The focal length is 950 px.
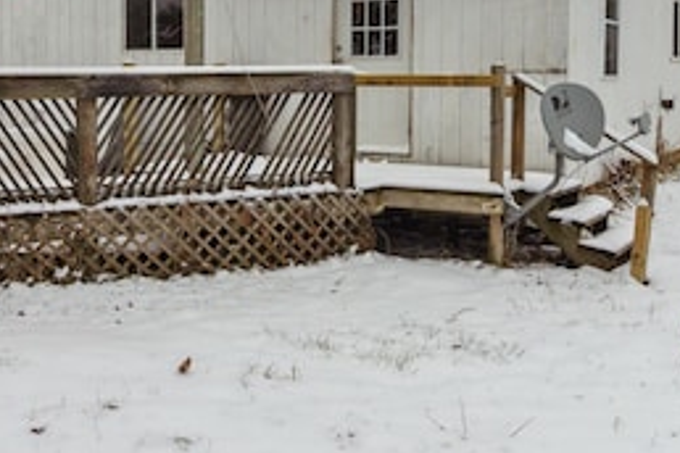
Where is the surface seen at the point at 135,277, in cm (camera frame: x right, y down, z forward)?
(-136, 34, 625)

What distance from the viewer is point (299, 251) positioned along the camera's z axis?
6877 millimetres

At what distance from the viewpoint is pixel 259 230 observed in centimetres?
668

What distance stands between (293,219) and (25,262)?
75.3 inches

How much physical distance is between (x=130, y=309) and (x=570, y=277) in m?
3.06

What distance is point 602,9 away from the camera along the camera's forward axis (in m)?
9.47

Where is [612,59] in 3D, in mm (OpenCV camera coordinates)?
(2796, -1741, 10070)

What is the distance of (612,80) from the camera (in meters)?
10.0

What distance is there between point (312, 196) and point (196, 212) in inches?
37.1

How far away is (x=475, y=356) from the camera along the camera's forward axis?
16.2ft

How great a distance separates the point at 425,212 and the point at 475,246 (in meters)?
0.57

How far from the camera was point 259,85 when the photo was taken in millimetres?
6609

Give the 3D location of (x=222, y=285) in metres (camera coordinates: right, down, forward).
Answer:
(-0.77, 0.38, 6.21)

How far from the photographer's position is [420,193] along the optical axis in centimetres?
717

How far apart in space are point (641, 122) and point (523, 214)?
1556 mm

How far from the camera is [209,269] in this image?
21.3 feet

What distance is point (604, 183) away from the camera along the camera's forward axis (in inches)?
393

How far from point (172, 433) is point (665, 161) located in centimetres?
1046
